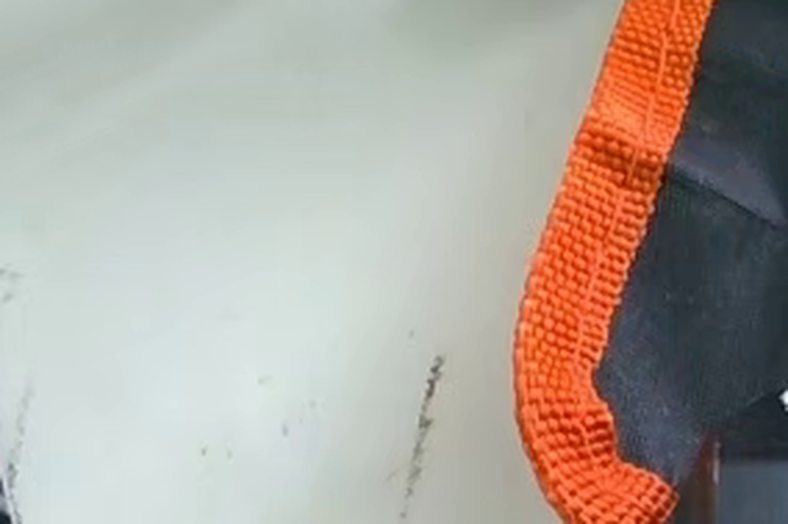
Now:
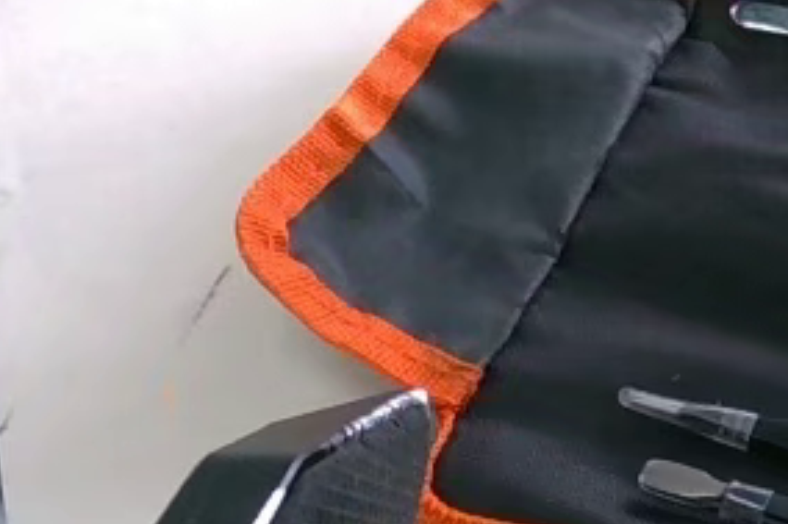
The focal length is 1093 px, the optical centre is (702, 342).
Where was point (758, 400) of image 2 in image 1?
out of view
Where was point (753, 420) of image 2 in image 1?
out of view
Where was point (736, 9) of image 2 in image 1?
out of view
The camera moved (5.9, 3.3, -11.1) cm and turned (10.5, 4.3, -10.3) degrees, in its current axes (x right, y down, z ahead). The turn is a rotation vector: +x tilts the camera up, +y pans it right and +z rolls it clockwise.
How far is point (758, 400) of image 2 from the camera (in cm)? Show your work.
In image 1: out of view, so can't triangulate
Depth by eye: about 18.9 cm
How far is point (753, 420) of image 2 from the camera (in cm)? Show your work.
In image 1: out of view, so can't triangulate
Depth by eye: about 18.6 cm
